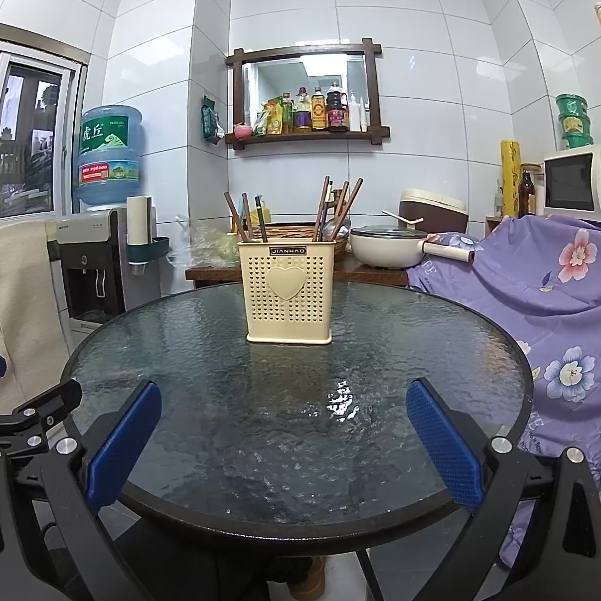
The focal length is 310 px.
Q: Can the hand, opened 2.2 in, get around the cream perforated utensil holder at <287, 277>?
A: no
